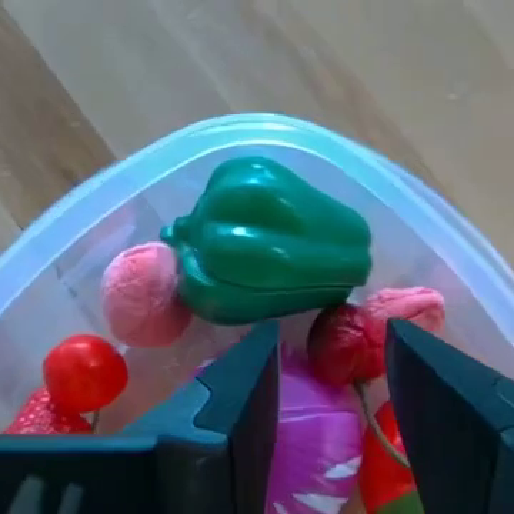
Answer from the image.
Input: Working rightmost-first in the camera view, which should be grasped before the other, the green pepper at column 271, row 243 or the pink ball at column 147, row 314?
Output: the green pepper
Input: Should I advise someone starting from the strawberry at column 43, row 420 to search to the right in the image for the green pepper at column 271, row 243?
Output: yes
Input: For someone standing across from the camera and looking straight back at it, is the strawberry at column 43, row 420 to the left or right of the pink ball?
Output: right
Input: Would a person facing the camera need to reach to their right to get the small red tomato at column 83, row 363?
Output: yes
